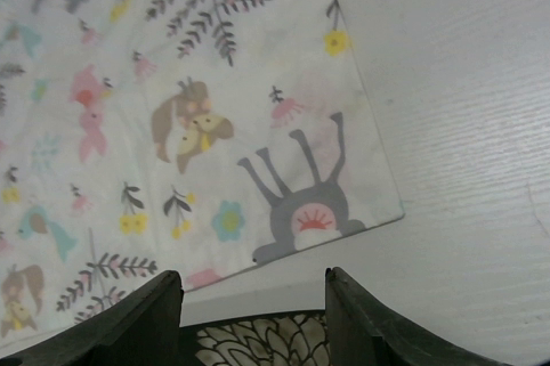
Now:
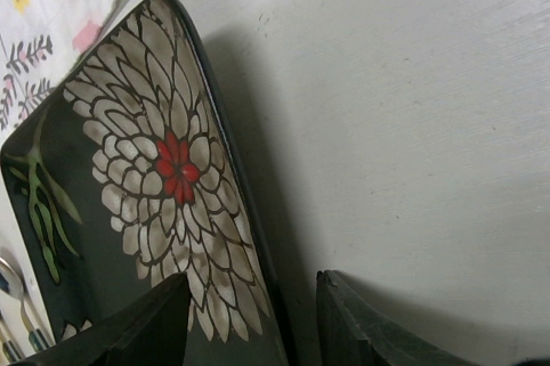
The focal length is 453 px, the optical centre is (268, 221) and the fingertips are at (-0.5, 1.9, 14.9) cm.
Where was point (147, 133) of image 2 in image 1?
out of view
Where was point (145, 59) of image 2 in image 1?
[293, 334]
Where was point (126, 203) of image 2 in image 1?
out of view
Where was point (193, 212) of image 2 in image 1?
out of view
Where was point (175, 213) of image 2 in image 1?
out of view
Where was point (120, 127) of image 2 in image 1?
[238, 361]
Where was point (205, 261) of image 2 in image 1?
out of view
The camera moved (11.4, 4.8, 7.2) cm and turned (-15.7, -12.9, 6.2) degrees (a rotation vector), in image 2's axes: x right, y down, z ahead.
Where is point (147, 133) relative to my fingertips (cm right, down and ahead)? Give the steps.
Match in image 1: out of view, so can't triangulate
Estimated depth ≈ 18.6 cm
Right of the camera = (x - centre x) · depth / focal length = (147 - 268) · 18.6 / 453 = -5.0 cm
Down from the camera = (y - centre y) · depth / focal length = (133 - 221) · 18.6 / 453 = -3.6 cm
Offset = (right, down, depth) - fingertips = (-5.0, -3.6, 18.6) - (-0.5, 1.9, 14.9) = (-4.5, -5.5, 3.7) cm
Between the fingers? no
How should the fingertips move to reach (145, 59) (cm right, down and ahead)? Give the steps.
Match in image 1: (293, 334)
Lens distortion: small
Without the rotation = (293, 334) rotated by (15.7, 12.9, -6.2) degrees = (402, 200)
Parallax in x = 402 - 145 = 257 px
Pixels from centre = 402 - 268 = 134 px
Depth = (focal length · move right - pixels from centre · move ahead) / parallax = (453 · 11.4 - 134 · 7.2) / 257 = (5164.2 - 964.8) / 257 = 4199.4 / 257 = 16.3 cm
Right of the camera = (x - centre x) · depth / focal length = (145 - 268) · 16.3 / 453 = -4.4 cm
Down from the camera = (y - centre y) · depth / focal length = (59 - 221) · 16.3 / 453 = -5.8 cm
Offset = (right, down, depth) - fingertips = (-4.4, -5.8, 16.3) - (-0.5, 1.9, 14.9) = (-3.9, -7.7, 1.4) cm
Between the fingers? no
